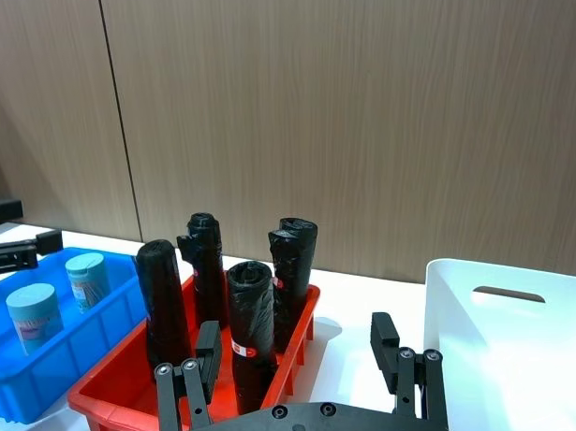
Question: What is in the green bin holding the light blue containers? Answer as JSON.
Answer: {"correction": "The bin holding the light blue containers is blue, not green.", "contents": "light blue containers"}

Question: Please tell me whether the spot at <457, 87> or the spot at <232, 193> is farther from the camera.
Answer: The spot at <232, 193>.

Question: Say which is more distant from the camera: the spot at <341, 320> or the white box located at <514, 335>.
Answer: The spot at <341, 320>.

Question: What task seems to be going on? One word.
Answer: Sorting

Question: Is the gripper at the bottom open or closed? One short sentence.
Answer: The gripper is open.

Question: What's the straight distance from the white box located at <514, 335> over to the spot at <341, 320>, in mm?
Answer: 219 mm.

